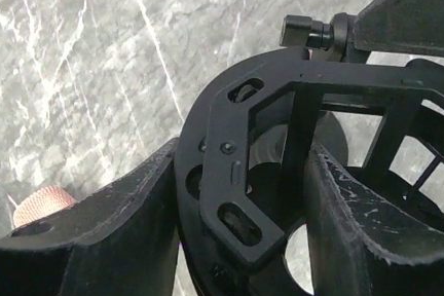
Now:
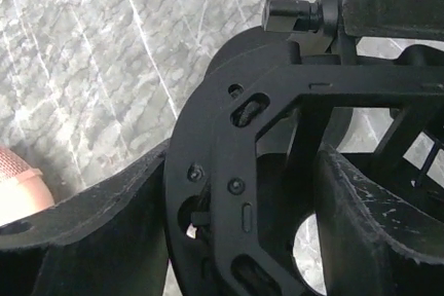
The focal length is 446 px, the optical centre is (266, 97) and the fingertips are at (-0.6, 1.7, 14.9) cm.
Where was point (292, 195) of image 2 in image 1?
[284, 206]
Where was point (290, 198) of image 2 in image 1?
[282, 209]
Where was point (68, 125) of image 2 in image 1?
[110, 171]
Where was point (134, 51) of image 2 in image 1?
[166, 110]
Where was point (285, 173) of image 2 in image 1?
[279, 183]
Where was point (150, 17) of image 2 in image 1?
[180, 82]
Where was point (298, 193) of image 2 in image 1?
[290, 204]
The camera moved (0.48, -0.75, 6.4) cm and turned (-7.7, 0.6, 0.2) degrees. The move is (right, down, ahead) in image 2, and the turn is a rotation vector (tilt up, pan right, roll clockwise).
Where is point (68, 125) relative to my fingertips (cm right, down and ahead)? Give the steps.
In image 1: (110, 171)
Lens distortion: small
Without the rotation = (110, 171) rotated by (7.7, -0.6, -0.2) degrees = (107, 111)
Disparity in x = 107 - 68 = 39 px
Pixels from centre = 107 - 266 = -159 px
Depth = (focal length · move right - pixels from centre · move ahead) / disparity = (446 · 0.48 - (-159) · 6.4) / 39 = (214.08 - (-1017.6)) / 39 = 1231.68 / 39 = 31.6 cm
Right of the camera = (x - centre x) · depth / focal length = (68 - 266) · 31.6 / 446 = -14.0 cm
Down from the camera = (y - centre y) · depth / focal length = (125 - 97) · 31.6 / 446 = 2.0 cm
Offset = (right, down, depth) - fingertips = (-14.0, 2.0, 31.6) - (-0.6, 1.7, 14.9) = (-13.4, 0.3, 16.7) cm
Would the fingertips close on that exact spot? no
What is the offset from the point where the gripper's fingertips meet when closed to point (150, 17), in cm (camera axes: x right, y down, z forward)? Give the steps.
In image 1: (180, 82)
Lens distortion: small
Without the rotation = (180, 82) rotated by (7.7, -0.6, -0.2) degrees = (174, 22)
Disparity in x = 174 - 150 = 24 px
Pixels from centre = 174 - 266 = -92 px
Depth = (focal length · move right - pixels from centre · move ahead) / disparity = (446 · 0.48 - (-92) · 6.4) / 24 = (214.08 - (-588.8)) / 24 = 802.88 / 24 = 33.5 cm
Right of the camera = (x - centre x) · depth / focal length = (150 - 266) · 33.5 / 446 = -8.7 cm
Down from the camera = (y - centre y) · depth / focal length = (17 - 97) · 33.5 / 446 = -6.0 cm
Offset = (right, down, depth) - fingertips = (-8.7, -6.0, 33.5) - (-0.6, 1.7, 14.9) = (-8.1, -7.7, 18.6) cm
Would the fingertips close on that exact spot? no
